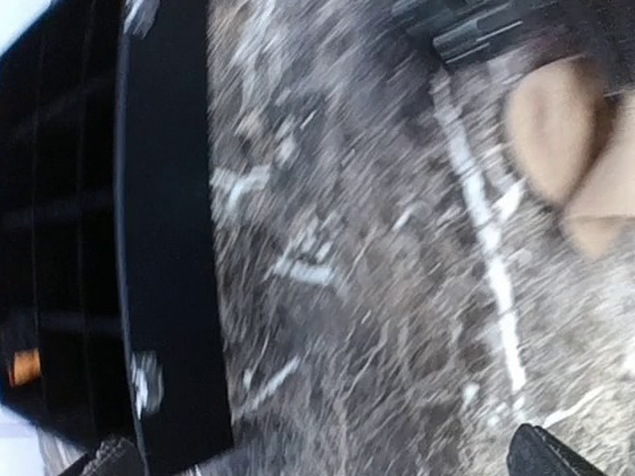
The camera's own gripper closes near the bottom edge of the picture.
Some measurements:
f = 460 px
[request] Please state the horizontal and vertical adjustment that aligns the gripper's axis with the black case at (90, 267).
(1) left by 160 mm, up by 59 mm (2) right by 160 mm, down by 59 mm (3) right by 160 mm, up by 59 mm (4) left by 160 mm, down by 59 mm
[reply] 4
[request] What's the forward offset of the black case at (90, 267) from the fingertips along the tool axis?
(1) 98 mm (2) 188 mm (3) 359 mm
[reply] 2
